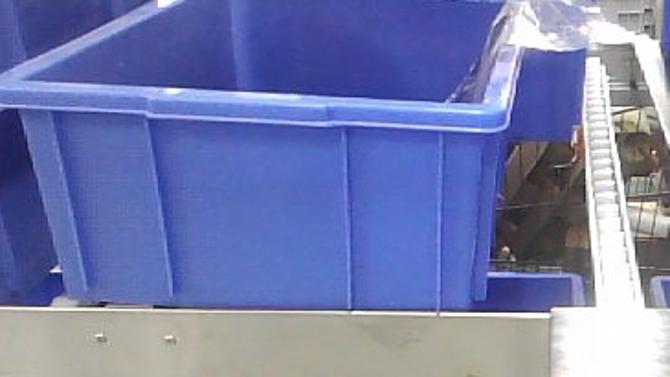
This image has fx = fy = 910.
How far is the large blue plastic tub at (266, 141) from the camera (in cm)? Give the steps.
Physical size ≈ 31.6 cm
Edge pixels: (28, 136), (506, 148)
Size in the image = √((506 - 28)² + (148 - 136)²) = 478 px
Distance from the camera = focal length · physical size / size in the image = 910 · 31.6 / 478 = 60.2 cm
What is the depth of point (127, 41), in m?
0.761
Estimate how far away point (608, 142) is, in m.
1.066
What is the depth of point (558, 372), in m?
0.526
